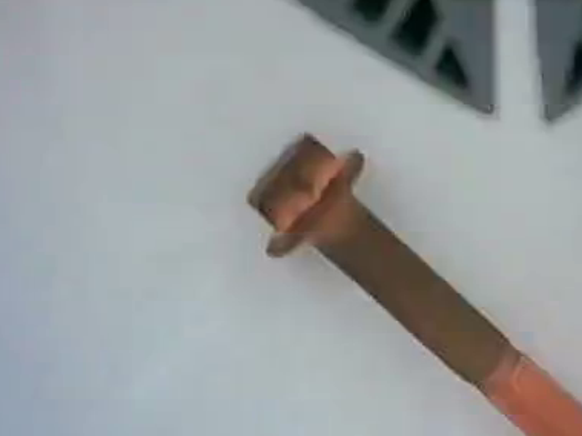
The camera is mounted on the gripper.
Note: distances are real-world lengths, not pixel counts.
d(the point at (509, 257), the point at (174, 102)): 5.0 inches.
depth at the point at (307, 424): 9.2 inches.
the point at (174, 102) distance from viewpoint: 9.8 inches.
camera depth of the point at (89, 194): 9.7 inches.
